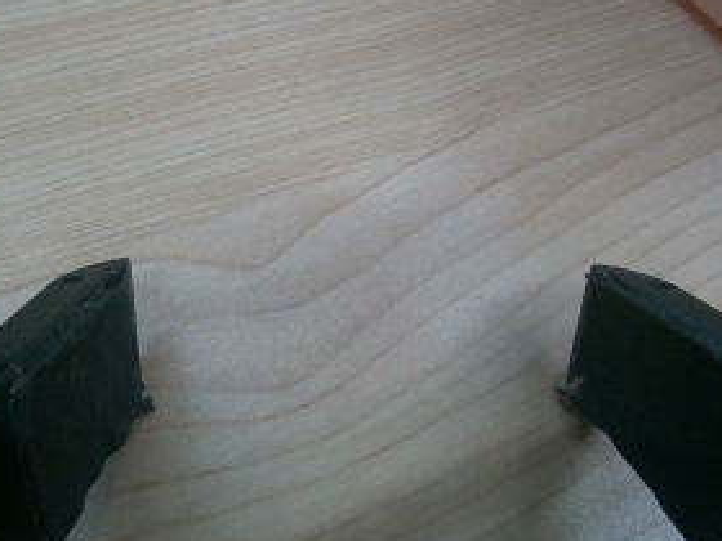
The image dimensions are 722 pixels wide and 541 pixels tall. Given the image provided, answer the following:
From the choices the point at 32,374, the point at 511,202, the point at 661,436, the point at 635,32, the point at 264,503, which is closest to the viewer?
the point at 32,374

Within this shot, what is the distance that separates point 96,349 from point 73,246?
0.234ft

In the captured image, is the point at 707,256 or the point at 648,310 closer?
the point at 648,310

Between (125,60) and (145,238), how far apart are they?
0.205ft

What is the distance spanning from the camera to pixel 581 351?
10.8 centimetres

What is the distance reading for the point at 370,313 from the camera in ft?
0.47

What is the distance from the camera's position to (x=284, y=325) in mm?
139

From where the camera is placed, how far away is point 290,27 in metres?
0.18

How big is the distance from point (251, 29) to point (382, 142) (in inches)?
2.31

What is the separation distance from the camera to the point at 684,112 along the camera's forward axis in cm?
18.9

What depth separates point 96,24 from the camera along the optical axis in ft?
0.56

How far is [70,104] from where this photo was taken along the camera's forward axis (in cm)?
15.6

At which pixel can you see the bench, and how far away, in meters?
[300, 137], 0.163 meters

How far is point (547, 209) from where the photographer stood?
165 mm

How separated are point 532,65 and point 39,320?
0.17 metres

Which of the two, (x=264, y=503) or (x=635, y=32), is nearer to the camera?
(x=264, y=503)

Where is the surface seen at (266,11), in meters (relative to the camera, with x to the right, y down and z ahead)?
(-0.031, -0.085, 0.182)

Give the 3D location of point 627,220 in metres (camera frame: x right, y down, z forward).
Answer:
(0.076, -0.014, 0.168)
